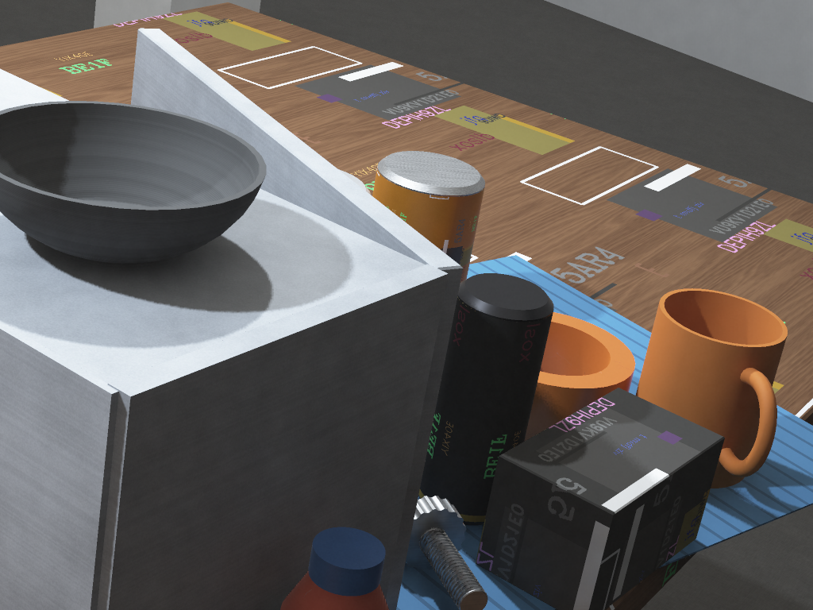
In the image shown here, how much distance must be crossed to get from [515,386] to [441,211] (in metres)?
0.232

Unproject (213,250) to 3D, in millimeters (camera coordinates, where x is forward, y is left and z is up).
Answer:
(680, 83, 23)

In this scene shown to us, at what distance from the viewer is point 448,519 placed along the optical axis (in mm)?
828

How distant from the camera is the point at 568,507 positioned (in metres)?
0.804

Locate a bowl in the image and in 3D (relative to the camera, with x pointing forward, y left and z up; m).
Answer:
(122, 174), at (0.710, 0.126, 0.058)

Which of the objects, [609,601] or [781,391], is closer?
[609,601]

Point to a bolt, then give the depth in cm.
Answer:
(441, 551), 81.0 cm

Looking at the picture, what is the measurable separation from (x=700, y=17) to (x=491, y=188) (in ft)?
10.778

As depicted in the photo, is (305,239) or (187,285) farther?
(305,239)

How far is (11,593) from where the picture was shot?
0.622 m

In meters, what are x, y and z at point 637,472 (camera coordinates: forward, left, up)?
(0.830, -0.120, -0.087)

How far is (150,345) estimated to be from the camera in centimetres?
59.2

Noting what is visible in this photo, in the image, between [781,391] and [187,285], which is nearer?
[187,285]

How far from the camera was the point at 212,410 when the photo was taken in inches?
23.49

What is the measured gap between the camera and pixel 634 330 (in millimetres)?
1162

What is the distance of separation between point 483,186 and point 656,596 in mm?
1084

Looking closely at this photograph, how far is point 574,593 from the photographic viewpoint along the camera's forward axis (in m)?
0.815

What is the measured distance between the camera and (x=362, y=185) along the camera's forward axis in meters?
1.025

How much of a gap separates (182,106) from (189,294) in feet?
0.991
